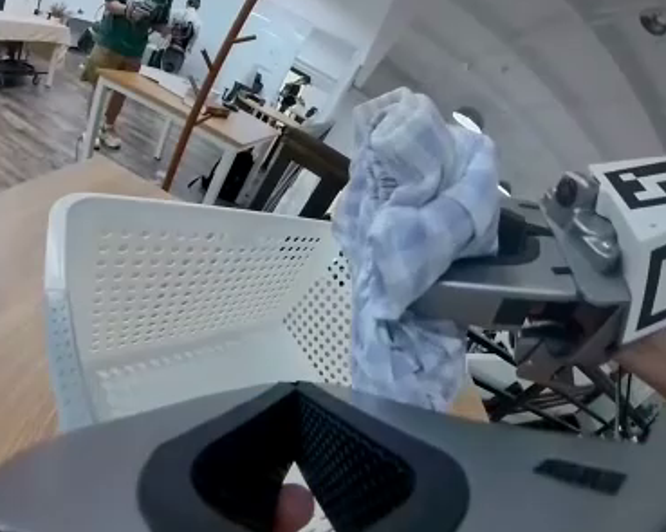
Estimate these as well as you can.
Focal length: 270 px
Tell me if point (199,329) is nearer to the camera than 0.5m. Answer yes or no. Yes
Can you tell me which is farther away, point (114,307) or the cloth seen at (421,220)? Point (114,307)
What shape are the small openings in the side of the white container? Small and rounded
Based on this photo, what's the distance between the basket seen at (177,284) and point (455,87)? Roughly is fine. About 5.85m
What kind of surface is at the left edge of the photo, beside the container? A light wooden tabletop
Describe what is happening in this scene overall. A gripper holds up a crumpled light blue and white checked cloth next to an empty-looking white plastic basket on a wooden table. Part of another grey gripper fills the bottom of the view. Behind them is a bright room with tables, equipment and a person standing at the upper left.
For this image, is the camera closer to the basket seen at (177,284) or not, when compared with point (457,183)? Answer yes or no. No
